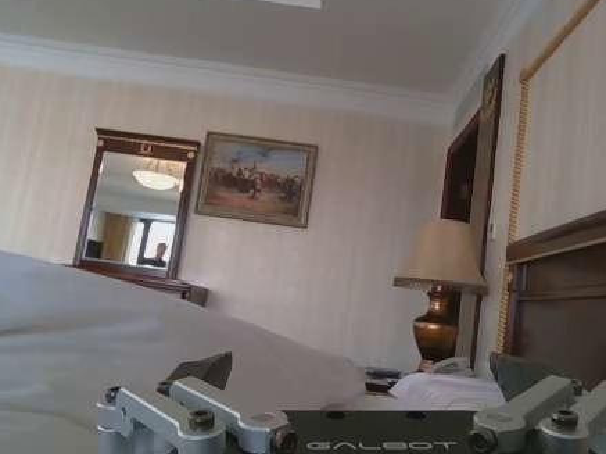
Please tell me the depth of the surface at (235, 129) as seen from the camera. Report lengths in feet.
The depth is 12.8 ft.

How far away does the surface at (383, 290) sit from the point where this was shot in feet?
The depth is 12.1 ft.

Give me the depth of the surface at (57, 165). Report lengths in feet.
It's roughly 12.8 ft from the lens.

Which of these two is further from the camera: the surface at (291, 349), the surface at (312, 56)?
It would be the surface at (312, 56).

between the surface at (236, 15) and the surface at (36, 120) which is further from camera
That would be the surface at (36, 120).

Length of the straight line joining the surface at (57, 165) and the surface at (312, 56) in feet?
About 6.3 ft, straight-line.

How long would a straight line from the surface at (383, 290) to the surface at (291, 349) be in feet?
Around 8.7 ft.

